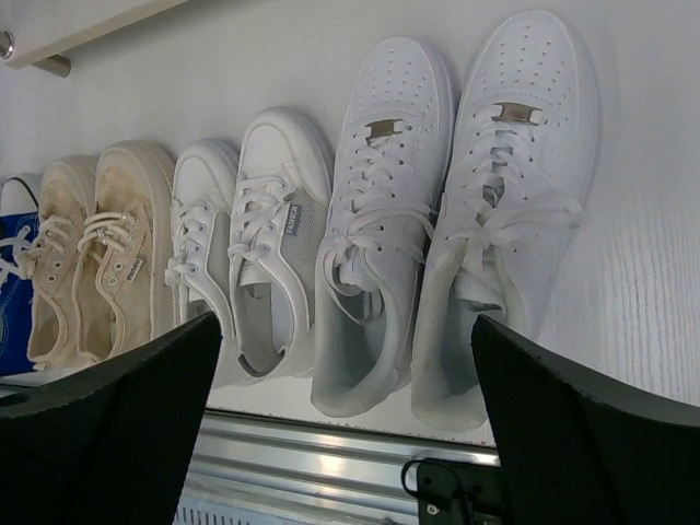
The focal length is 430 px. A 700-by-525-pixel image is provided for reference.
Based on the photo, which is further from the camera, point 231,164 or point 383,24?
point 231,164

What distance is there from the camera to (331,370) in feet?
0.96

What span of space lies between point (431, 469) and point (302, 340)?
15.6 centimetres

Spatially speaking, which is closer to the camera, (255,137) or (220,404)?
(255,137)

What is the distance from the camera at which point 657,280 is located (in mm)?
294

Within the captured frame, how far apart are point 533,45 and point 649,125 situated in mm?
98

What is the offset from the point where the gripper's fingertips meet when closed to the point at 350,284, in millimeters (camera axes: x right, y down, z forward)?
(2, -3, 125)

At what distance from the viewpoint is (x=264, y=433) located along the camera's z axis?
17.04 inches

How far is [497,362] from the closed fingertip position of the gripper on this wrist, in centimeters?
5.3

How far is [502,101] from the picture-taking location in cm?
27.5

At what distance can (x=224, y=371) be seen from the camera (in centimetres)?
36.7

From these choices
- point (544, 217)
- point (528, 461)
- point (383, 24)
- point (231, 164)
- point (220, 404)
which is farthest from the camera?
point (220, 404)

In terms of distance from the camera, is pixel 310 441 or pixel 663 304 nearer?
pixel 663 304

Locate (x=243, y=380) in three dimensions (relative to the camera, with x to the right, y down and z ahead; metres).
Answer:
(-0.102, 0.111, 0.403)

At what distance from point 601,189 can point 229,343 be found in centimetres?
31.4

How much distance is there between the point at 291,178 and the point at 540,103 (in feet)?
0.64

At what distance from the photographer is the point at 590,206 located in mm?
309

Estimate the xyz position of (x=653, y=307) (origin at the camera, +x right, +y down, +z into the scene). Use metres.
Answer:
(0.211, 0.032, 0.296)

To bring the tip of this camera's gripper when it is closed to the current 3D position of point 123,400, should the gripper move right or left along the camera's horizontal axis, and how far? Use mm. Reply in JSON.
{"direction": "left", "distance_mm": 43}

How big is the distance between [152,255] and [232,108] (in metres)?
0.17

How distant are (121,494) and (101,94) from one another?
1.833ft

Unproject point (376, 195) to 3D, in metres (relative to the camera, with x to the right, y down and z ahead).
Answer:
(0.016, -0.044, 0.281)

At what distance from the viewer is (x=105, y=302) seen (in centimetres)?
43.8

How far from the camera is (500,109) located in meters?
0.27

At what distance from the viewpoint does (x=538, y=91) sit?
276mm

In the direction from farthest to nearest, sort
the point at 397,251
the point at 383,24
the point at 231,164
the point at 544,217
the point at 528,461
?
the point at 231,164, the point at 383,24, the point at 397,251, the point at 544,217, the point at 528,461

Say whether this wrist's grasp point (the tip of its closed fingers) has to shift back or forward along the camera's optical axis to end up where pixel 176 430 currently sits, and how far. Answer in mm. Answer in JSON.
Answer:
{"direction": "back", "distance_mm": 39}
